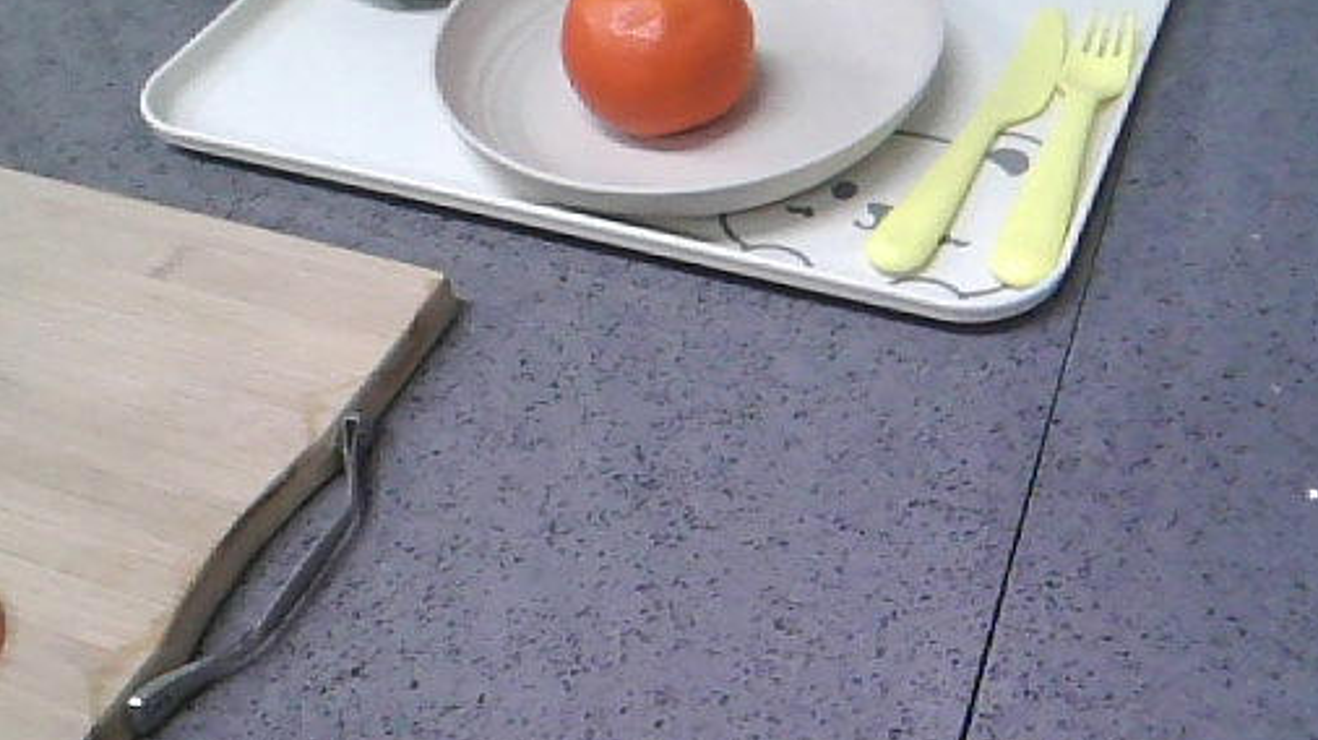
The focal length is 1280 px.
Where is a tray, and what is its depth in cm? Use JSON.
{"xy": [311, 82], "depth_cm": 54.0}
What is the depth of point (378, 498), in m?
0.400
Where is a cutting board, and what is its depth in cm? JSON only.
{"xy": [141, 373], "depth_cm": 41.8}
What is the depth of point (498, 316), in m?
0.450
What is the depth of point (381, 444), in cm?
41.5
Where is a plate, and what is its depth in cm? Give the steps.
Position in the image: (847, 16)
Edges: (436, 70), (933, 70)
Apparent size = 933 - 436 = 497 px
Real size ≈ 19.2 cm
Distance from the camera = focal length * real size / apparent size = 1280 * 19.2 / 497 = 49.4 cm
